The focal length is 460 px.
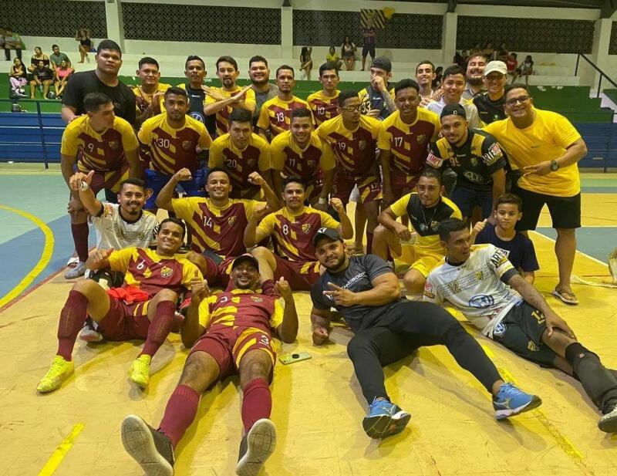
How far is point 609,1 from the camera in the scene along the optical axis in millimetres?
19312

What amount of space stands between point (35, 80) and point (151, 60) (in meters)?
12.6

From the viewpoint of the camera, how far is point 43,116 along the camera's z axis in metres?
14.0

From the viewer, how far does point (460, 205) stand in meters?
4.87

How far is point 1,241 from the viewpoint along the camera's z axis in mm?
6363

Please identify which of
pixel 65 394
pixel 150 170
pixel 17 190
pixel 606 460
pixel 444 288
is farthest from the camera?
pixel 17 190

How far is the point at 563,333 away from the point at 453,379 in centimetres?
79

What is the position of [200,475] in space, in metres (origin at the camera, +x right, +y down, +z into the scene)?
(-0.55, 1.21, 2.33)

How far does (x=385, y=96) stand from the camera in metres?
5.95

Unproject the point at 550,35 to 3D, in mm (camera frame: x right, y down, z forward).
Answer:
(10687, -8965, 20125)

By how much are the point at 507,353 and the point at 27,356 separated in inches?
145

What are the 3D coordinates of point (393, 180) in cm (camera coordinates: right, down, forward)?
(99, -66, 529)

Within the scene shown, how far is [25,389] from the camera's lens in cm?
306

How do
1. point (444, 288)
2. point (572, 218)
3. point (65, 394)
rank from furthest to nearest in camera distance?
1. point (572, 218)
2. point (444, 288)
3. point (65, 394)

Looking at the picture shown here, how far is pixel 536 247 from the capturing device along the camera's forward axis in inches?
246

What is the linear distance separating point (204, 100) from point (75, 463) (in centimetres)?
469

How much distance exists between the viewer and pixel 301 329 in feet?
13.0

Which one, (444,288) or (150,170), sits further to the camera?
(150,170)

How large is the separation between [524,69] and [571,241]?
17.2 meters

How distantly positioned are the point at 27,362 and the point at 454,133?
13.4 ft

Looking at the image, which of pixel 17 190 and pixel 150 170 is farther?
pixel 17 190

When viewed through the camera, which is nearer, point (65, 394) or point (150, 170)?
point (65, 394)

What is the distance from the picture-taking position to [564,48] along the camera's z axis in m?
20.3
